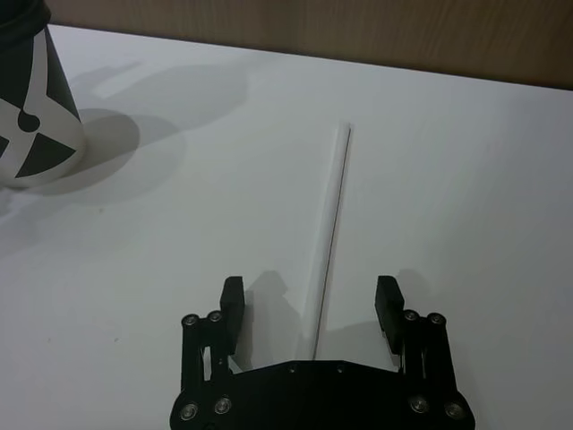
Q: Please report the distance between the lens and pixel 486,233.
[A] 21.4cm
[B] 10.4cm
A: [A]
Q: Which one is deeper in the image, pixel 490,107 or pixel 500,225?
[A] pixel 490,107
[B] pixel 500,225
A: [A]
Q: Is pixel 487,349 less than 9cm away from where the picture was taken?
[A] No
[B] Yes
A: [A]
Q: From the camera, how far is pixel 116,242?
[A] 21.0cm
[B] 34.8cm
[C] 57.8cm
A: [A]
Q: Of pixel 462,209 and pixel 469,350, which one is farther from the camera?
[A] pixel 462,209
[B] pixel 469,350
A: [A]
Q: What distance separates pixel 500,225 from pixel 469,350?
[A] 5.3cm
[B] 8.7cm
A: [B]
